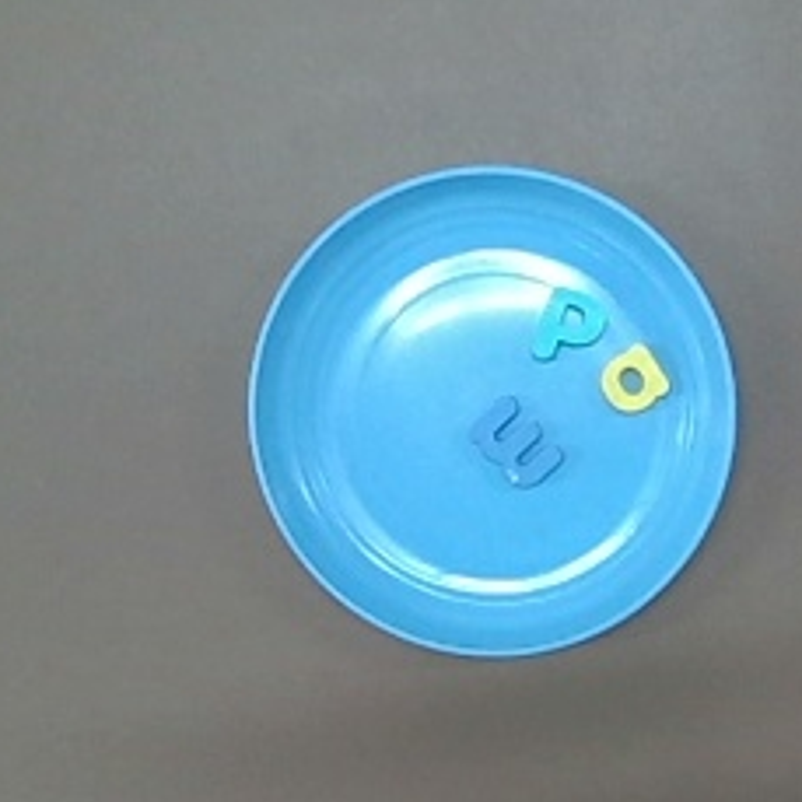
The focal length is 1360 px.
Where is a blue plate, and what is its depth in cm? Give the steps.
Location: (488, 365)
Endpoints: (492, 169), (492, 653)
Size in the image = 653 - 169 = 484 px
Real size ≈ 19.6 cm
Distance = focal length × real size / size in the image = 1360 × 19.6 / 484 = 55.1 cm
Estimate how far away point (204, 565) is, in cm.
58.6
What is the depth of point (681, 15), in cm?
54.6
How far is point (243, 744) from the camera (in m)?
0.601
